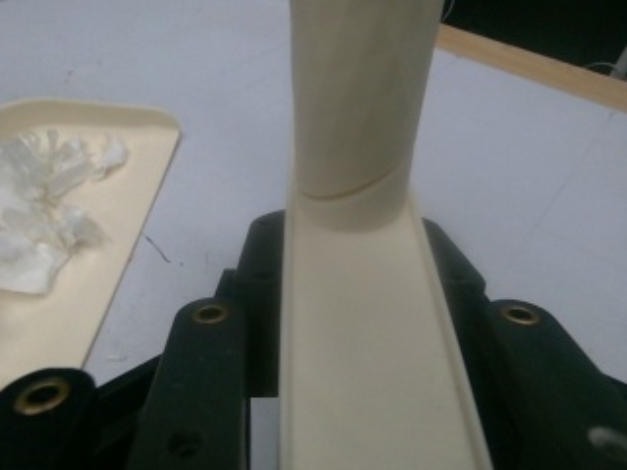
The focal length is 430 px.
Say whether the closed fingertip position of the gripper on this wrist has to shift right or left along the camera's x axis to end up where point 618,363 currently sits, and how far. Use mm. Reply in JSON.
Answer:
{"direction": "right", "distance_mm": 113}

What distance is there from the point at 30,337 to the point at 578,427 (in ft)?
0.611

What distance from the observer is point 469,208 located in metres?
0.226

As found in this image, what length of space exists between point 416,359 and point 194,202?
0.176 metres

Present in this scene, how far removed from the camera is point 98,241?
202 mm

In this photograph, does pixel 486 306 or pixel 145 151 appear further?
pixel 145 151

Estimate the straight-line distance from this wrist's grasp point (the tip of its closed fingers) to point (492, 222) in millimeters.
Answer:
138

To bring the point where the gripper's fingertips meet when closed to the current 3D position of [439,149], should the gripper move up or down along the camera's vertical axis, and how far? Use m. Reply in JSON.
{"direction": "up", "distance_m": 0.060}

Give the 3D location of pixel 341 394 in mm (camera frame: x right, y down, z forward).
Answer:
(4, 25, 66)

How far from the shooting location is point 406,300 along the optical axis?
79 millimetres

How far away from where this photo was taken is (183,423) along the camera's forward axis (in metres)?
0.051

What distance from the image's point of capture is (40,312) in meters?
0.175

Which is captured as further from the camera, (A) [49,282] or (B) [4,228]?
(B) [4,228]

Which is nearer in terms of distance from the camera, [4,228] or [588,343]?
[588,343]

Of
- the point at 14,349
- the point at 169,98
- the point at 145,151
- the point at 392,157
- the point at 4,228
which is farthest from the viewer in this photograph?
the point at 169,98

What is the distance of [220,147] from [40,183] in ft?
0.328

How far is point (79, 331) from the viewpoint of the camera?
169mm

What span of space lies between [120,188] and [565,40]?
5.517 ft

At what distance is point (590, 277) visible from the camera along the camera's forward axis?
0.647 ft

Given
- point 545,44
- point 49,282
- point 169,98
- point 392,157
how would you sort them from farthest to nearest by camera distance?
point 545,44
point 169,98
point 49,282
point 392,157

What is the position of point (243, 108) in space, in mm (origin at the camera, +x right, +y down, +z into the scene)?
(-47, -85, 286)

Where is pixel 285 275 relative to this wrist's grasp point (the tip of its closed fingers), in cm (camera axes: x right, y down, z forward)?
(-1.3, -0.1, -2.9)

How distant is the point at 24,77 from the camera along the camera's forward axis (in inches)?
12.02

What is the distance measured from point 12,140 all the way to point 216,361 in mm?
260

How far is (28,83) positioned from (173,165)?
15.3 centimetres

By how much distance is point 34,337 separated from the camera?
0.167 meters

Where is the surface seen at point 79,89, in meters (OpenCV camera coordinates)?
(-0.165, -0.103, 0.296)
